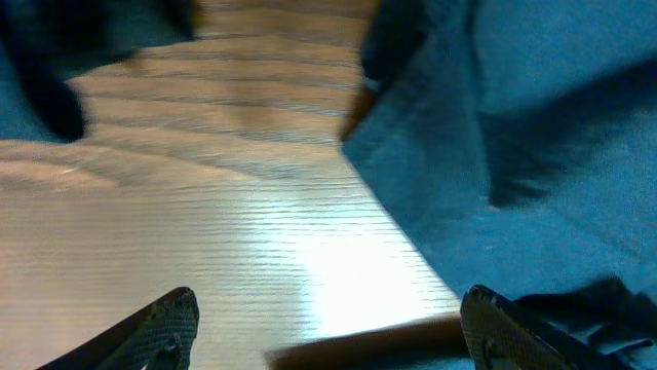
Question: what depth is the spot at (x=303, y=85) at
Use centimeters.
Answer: 16.2 cm

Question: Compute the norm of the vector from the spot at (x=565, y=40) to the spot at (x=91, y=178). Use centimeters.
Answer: 24.5 cm

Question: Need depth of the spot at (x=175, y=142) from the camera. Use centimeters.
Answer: 16.9 cm

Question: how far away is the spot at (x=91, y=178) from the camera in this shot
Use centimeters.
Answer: 17.3 cm

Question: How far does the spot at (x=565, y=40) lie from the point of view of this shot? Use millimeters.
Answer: 156 mm

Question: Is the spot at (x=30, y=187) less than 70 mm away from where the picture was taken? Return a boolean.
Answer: False

